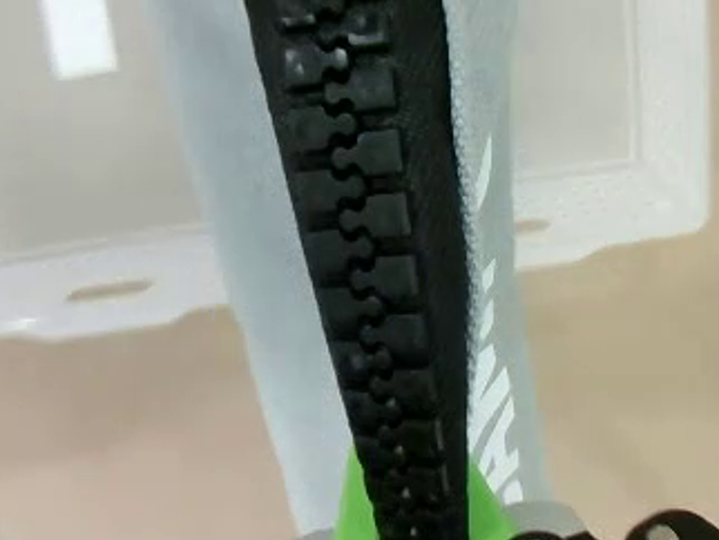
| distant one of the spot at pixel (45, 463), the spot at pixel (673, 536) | spot at pixel (45, 463) |
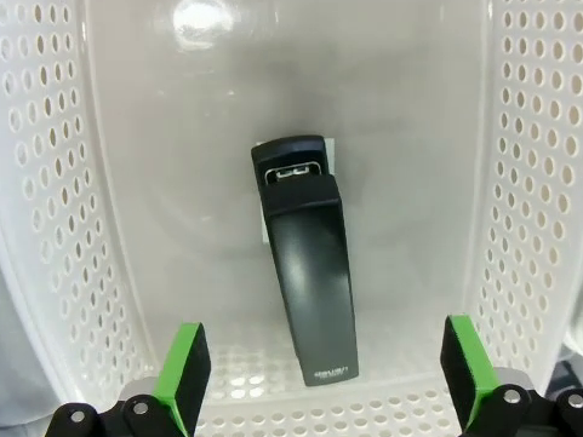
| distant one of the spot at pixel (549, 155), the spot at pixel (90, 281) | spot at pixel (90, 281) |
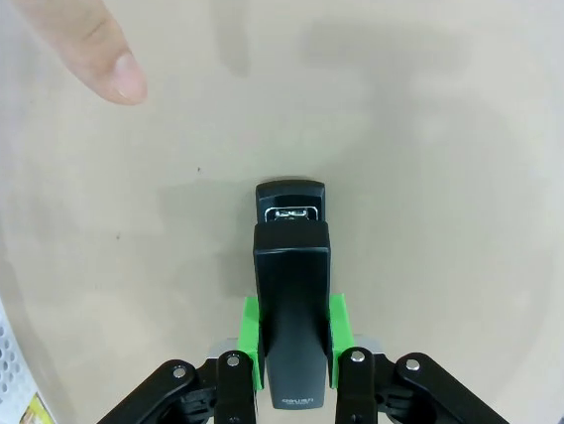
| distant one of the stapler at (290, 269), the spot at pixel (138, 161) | spot at pixel (138, 161) |
